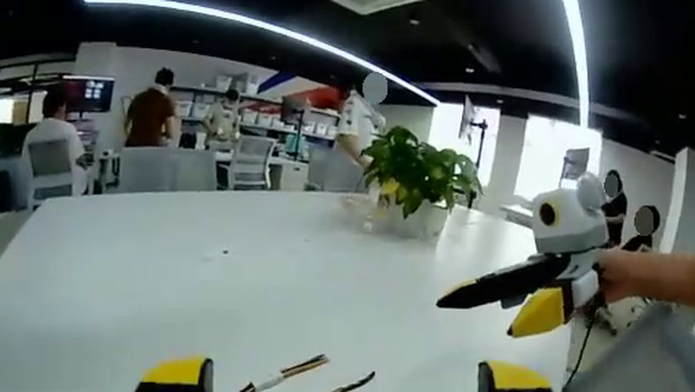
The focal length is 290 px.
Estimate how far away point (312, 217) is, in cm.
92.0
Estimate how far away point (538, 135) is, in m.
4.56
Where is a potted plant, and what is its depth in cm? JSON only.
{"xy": [422, 178], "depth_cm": 82.9}
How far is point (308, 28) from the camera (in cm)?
384.1
